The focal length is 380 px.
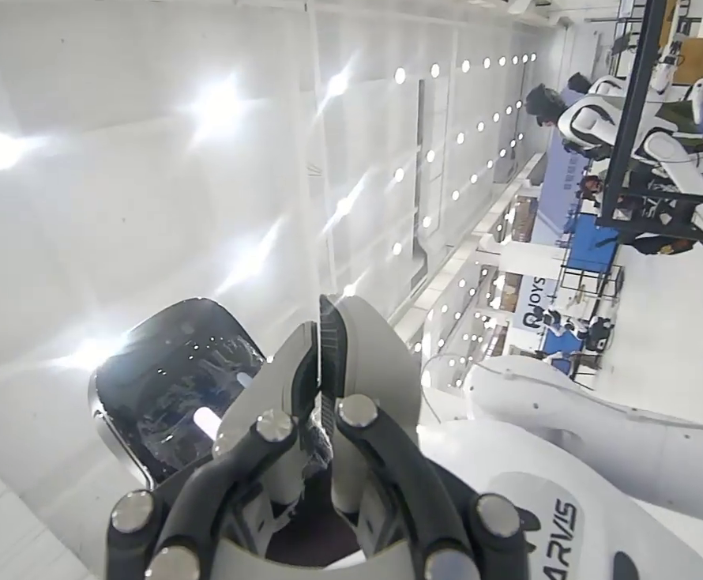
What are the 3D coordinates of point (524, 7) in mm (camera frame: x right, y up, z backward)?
(2548, 4140, -5969)

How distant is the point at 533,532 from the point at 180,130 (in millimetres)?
4136

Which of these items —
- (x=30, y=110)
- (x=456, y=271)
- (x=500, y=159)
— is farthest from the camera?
(x=500, y=159)

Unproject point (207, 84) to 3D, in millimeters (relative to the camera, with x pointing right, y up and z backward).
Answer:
(-1368, 2011, -3659)

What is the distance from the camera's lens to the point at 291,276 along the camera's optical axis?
4.872 m

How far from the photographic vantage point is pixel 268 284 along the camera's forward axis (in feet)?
15.337

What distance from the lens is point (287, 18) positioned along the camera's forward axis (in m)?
4.043

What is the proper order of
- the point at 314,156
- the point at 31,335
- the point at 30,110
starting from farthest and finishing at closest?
the point at 314,156, the point at 31,335, the point at 30,110

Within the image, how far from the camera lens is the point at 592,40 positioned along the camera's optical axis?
18.836ft

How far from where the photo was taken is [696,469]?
37.8cm

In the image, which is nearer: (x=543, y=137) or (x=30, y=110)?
(x=30, y=110)

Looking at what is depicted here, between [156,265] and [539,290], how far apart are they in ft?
16.621

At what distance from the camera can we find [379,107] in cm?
523.0

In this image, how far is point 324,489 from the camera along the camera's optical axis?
12.77 inches

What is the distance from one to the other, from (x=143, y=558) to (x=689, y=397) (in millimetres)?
3518

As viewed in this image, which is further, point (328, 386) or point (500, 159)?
point (500, 159)

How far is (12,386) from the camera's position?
3052 millimetres

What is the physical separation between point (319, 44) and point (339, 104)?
0.666 metres

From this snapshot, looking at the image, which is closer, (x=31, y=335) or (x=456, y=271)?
(x=31, y=335)

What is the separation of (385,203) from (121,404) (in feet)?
18.839

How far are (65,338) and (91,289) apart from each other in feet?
1.789

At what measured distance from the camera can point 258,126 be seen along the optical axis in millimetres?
4113

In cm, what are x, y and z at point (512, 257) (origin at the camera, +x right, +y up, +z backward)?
(250.8, 49.3, -618.3)
